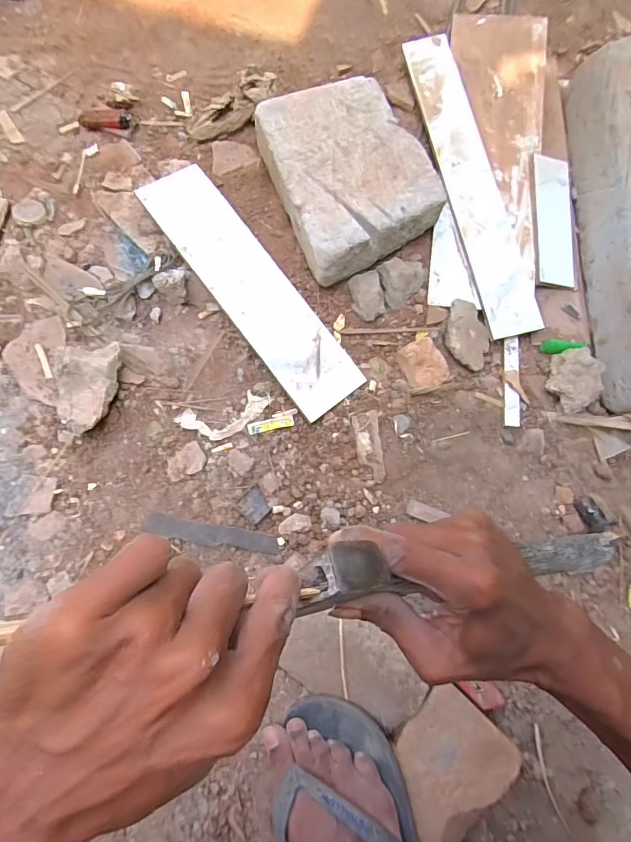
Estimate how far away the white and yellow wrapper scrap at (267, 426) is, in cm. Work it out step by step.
Opposite edges: (247, 430), (294, 420)
Physical size ≈ 6.2 cm
Apparent size = sqrt((294 - 247)^2 + (430 - 420)^2) = 48 px
Focal length ≈ 460 px
Distance = focal length * physical size / apparent size = 460 * 6.2 / 48 = 59.4 cm
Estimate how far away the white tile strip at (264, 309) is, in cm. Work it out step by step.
Opposite edges: (165, 176), (339, 402)
Physical size ≈ 38.3 cm
Apparent size = sqrt((339 - 165)^2 + (402 - 176)^2) = 285 px
Distance = focal length * physical size / apparent size = 460 * 38.3 / 285 = 61.8 cm
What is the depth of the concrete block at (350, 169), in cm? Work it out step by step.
Opposite edges: (299, 90), (373, 265)
Physical size ≈ 27.0 cm
Apparent size = sqrt((373 - 299)^2 + (265 - 90)^2) = 190 px
Distance = focal length * physical size / apparent size = 460 * 27.0 / 190 = 65.4 cm
